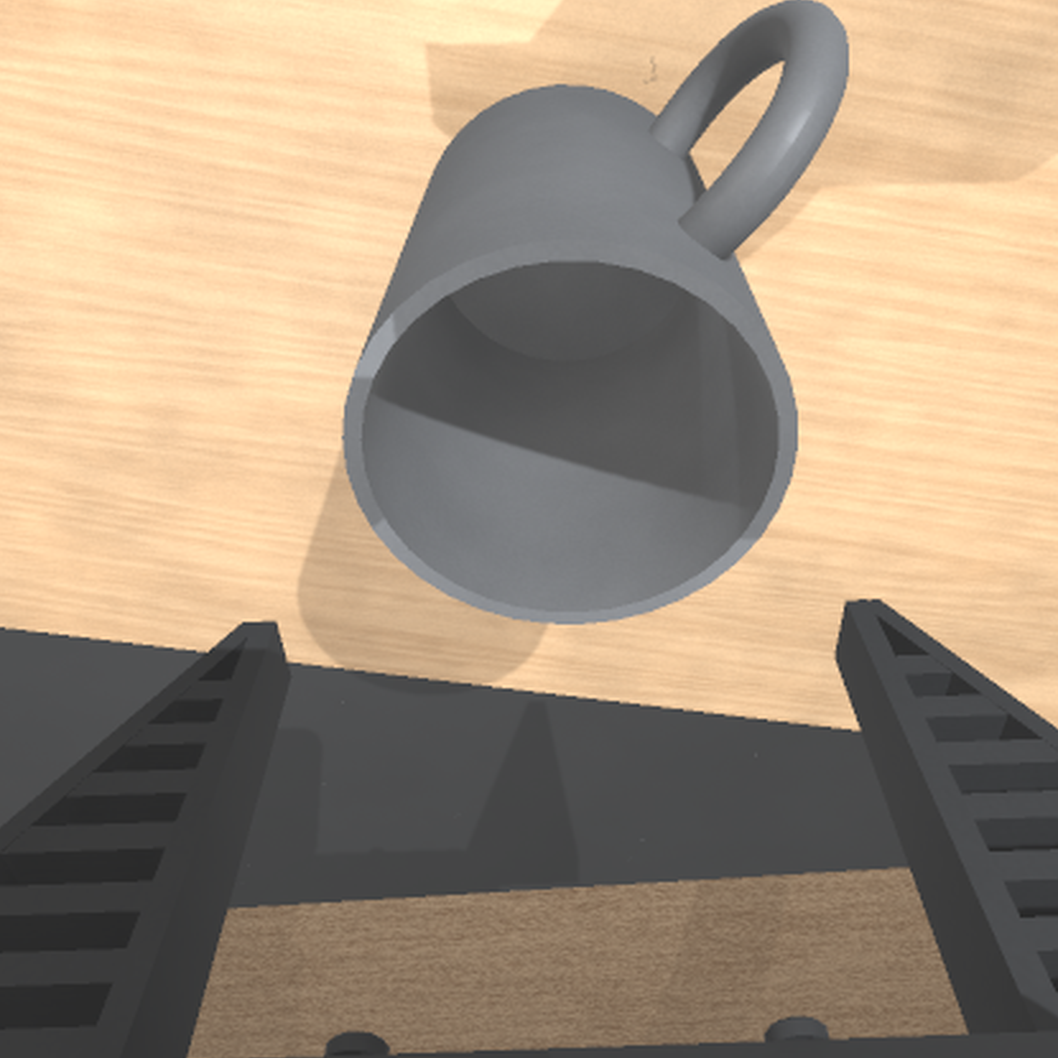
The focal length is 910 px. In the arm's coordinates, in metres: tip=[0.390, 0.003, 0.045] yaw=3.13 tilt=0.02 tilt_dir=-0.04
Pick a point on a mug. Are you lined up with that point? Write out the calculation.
Mug: pixel (592, 373)
Where the gripper would land: (560, 302)
Offset right in the image ≈ 0.008 m
Offset up in the image ≈ -0.016 m
Image right, in the arm's axes = (cos(yaw), sin(yaw)) = (cos(3.13), sin(3.13)) = (-1.000, 0.012)
Image up, in the arm's axes = (-sin(yaw), cos(yaw)) = (-0.012, -1.000)
Move = offset right · image right + offset up · image up = 0.008 · (-1.000, 0.012) + (-0.016) · (-0.012, -1.000) = (-0.008, 0.016) m
Target = tip + move = (0.390, 0.003) + (-0.008, 0.016) = (0.382, 0.019) m
Length of the move = √((-0.008)² + 0.016²) = 0.018 m
Lined up (within 0.02 m)? 0.018 < 0.02, so yes
